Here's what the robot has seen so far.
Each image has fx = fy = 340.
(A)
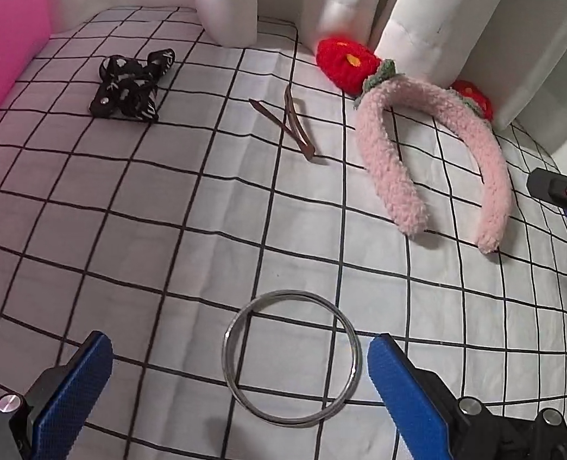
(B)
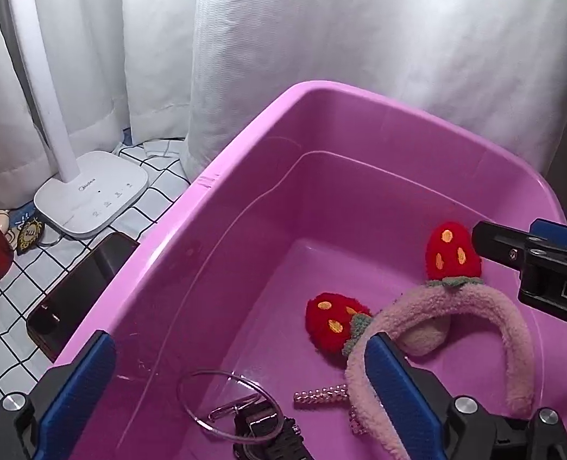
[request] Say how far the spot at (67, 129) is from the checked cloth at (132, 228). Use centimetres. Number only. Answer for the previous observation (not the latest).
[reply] 10.6
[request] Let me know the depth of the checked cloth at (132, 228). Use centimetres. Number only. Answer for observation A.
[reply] 17.5
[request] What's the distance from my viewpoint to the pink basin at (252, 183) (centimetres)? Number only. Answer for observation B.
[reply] 21.1
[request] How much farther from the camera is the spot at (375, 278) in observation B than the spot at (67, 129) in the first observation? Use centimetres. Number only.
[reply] 16.3
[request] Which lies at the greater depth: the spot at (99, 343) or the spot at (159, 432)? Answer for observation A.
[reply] spot at (159, 432)
